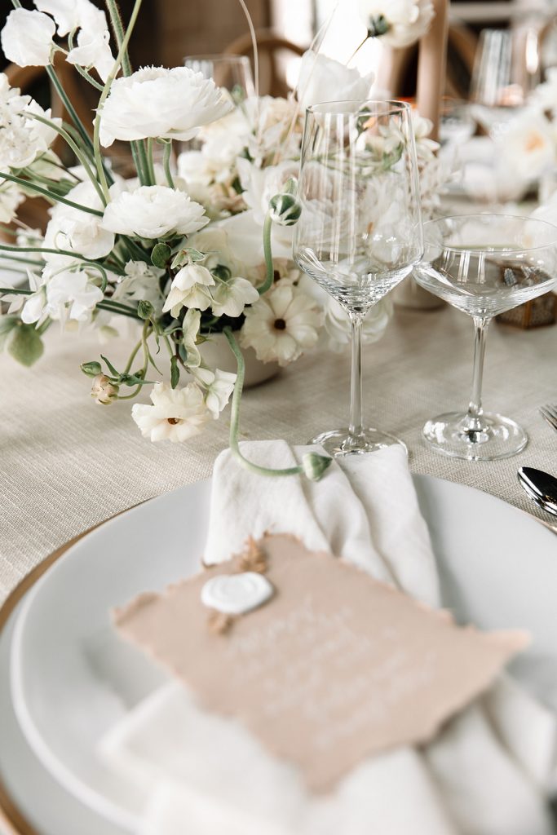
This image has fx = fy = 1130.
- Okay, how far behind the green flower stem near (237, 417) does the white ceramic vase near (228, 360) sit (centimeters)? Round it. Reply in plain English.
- Along the optical axis, the white ceramic vase near (228, 360) is offset behind the green flower stem near (237, 417) by 14 centimeters.
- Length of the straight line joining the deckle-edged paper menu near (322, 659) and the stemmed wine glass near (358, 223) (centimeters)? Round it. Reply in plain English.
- The 3D distance between the deckle-edged paper menu near (322, 659) and the stemmed wine glass near (358, 223) comes to 27 centimeters.
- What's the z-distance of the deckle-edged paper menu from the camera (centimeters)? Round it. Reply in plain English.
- From the lens, the deckle-edged paper menu is about 47 centimeters away.
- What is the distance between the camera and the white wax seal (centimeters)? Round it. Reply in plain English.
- The z-distance from the camera to the white wax seal is 51 centimeters.
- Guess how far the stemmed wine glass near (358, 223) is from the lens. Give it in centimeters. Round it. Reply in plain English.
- The stemmed wine glass near (358, 223) lies at roughly 64 centimeters from the camera.
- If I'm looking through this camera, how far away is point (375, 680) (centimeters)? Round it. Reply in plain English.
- The distance from the camera to point (375, 680) is 47 centimeters.
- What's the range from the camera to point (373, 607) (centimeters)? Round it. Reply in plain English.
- The z-distance from the camera to point (373, 607) is 50 centimeters.
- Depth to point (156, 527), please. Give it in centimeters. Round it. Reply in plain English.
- In camera coordinates, point (156, 527) has a depth of 59 centimeters.
